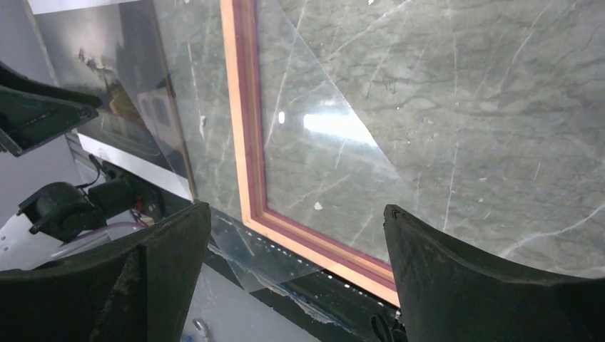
Tell which is farther away: the point at (163, 168) or the point at (276, 25).
point at (163, 168)
camera to the point at (327, 183) distance pls
I need it in inches. Number only.
11.3
Is the point at (195, 214) less than 2.2 in away from where the picture was taken? Reply YES or NO.
NO
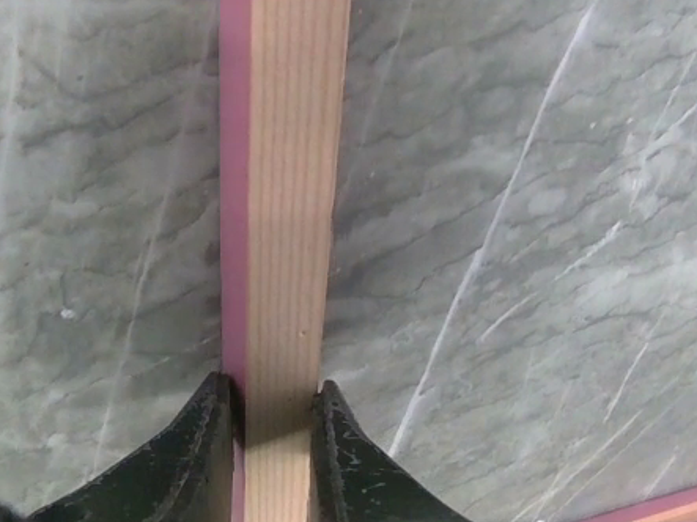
Tell which is farther away: the point at (60, 181) or the point at (376, 126).
point at (376, 126)
camera to the point at (81, 66) distance pls
I need it in inches. Number only.
4.3
Is the point at (411, 58) less than 10 in away from where the picture was taken? Reply YES or NO.
YES
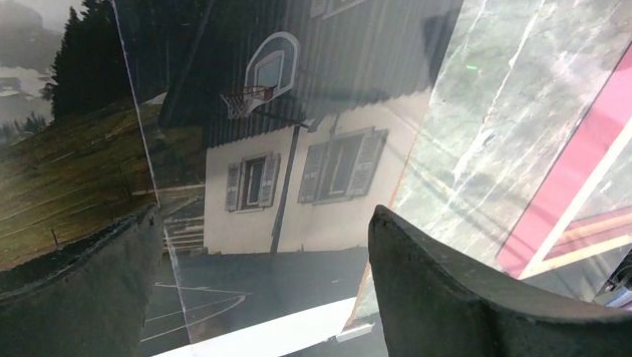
Tell which is farther away: the point at (488, 106) or the point at (233, 168).
point at (488, 106)
camera to the point at (319, 59) distance pls
I need it in inches. Number only.
5.6
Is the point at (61, 353) less than 2 in away from where the picture was taken? Reply YES or NO.
NO
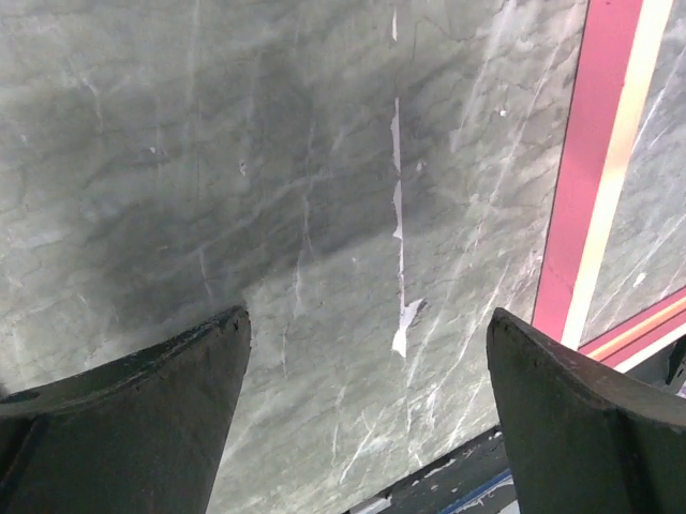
Tell which is farther away: the point at (25, 92) or the point at (405, 167).
point at (405, 167)
camera to the point at (3, 342) distance pls
I need it in inches. Number only.
5.0
Is the point at (659, 90) less than 3 in away from where the picture was taken? Reply YES or NO.
NO
